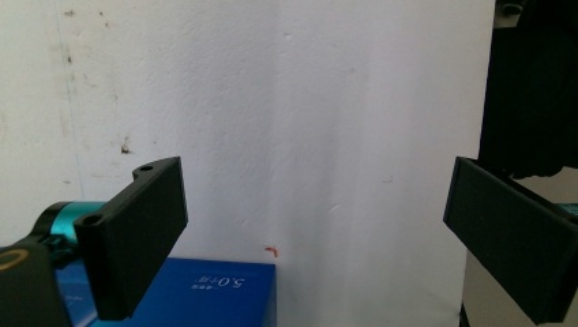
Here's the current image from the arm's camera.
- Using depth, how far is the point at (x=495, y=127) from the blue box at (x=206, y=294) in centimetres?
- ~31.2 centimeters
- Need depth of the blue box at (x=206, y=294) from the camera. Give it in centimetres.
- ~19.2 centimeters
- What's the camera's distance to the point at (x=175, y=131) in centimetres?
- ~21.7 centimeters
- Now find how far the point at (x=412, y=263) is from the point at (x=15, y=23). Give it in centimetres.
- ~33.9 centimeters
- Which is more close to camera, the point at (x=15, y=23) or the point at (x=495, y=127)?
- The point at (x=15, y=23)
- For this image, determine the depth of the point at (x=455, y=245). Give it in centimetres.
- ~21.3 centimeters
